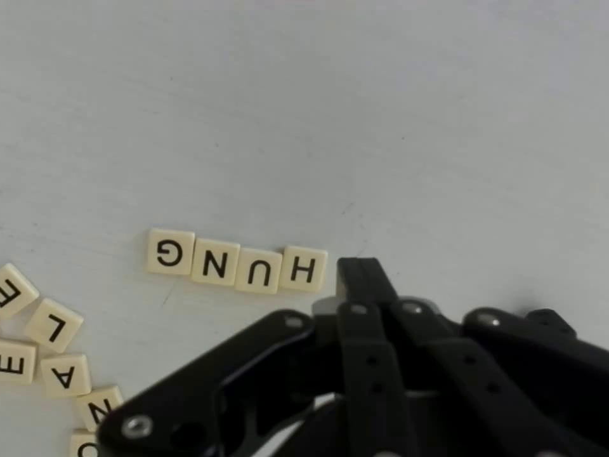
lens-to-loose tiles at pixel (13, 362) distance (mm) = 194
viewer distance to the surface at (544, 249) (mm) = 220
closer one (the surface at (186, 369), the surface at (367, 190)) = surface at (186, 369)
measured distance the surface at (186, 369) to the loose tiles at pixel (13, 362) (mm) = 140
